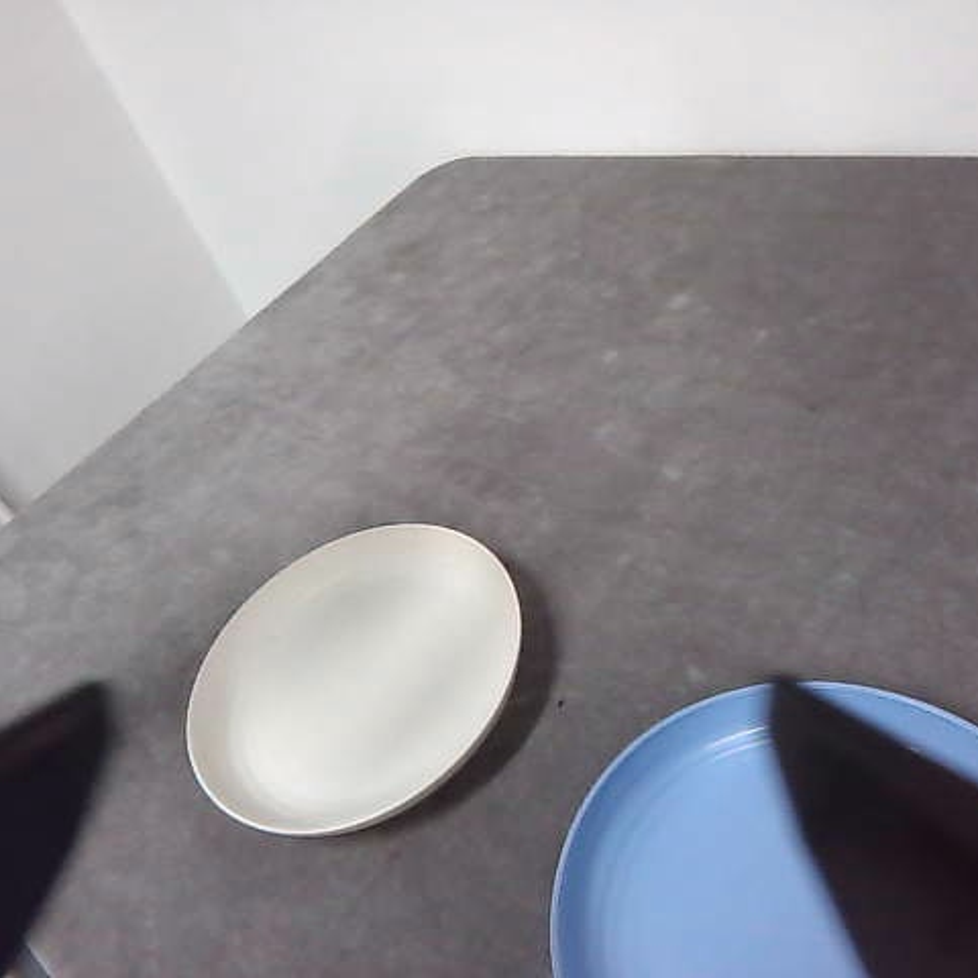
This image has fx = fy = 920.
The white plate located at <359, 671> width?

19.9cm.

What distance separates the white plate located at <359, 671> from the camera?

53.0cm.

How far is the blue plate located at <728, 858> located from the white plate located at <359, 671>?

22.8cm.

